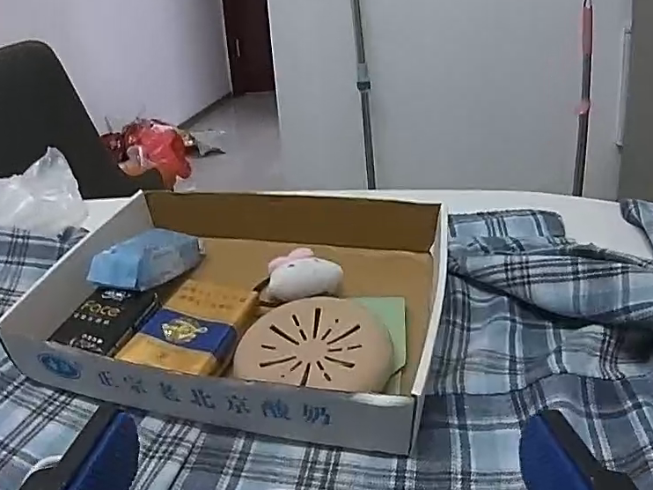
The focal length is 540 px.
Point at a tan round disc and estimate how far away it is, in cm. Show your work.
Pixel: (314, 345)
Edge pixels: (244, 334), (393, 351)
Size in the image = √((393 - 244)² + (351 - 334)²) = 150 px
Physical size ≈ 8.0 cm
Depth = focal length × physical size / size in the image = 540 × 8.0 / 150 = 28.8 cm
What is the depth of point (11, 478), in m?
0.228
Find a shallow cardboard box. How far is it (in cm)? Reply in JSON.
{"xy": [231, 397], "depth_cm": 23.9}
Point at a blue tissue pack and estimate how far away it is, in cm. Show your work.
Pixel: (144, 262)
Edge pixels: (133, 236), (157, 287)
Size in the image = √((157 - 133)² + (287 - 236)²) = 56 px
Physical size ≈ 3.7 cm
Depth = focal length × physical size / size in the image = 540 × 3.7 / 56 = 35.7 cm
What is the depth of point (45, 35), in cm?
208.6
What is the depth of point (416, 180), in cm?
147.2
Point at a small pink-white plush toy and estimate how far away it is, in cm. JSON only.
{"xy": [303, 275], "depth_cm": 31.6}
